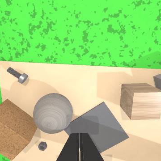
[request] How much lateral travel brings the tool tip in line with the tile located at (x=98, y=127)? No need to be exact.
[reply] right by 4 centimetres
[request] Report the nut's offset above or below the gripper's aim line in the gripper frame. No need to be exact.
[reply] down by 13 centimetres
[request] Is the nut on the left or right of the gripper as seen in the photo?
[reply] left
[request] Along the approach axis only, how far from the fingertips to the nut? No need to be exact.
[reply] 11 centimetres
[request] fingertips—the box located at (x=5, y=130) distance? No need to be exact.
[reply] 14 centimetres
